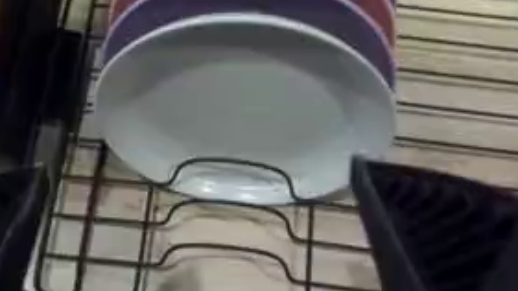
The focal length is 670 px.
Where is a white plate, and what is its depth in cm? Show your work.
Location: (242, 87)
Endpoints: (96, 108), (393, 108)
Apparent span = 393 - 96 = 297 px
True span ≈ 17.0 cm
Distance from the camera = focal length × true span / apparent span = 670 × 17.0 / 297 = 38.4 cm
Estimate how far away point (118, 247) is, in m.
0.453
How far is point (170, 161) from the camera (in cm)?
44.3
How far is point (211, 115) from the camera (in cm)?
41.3
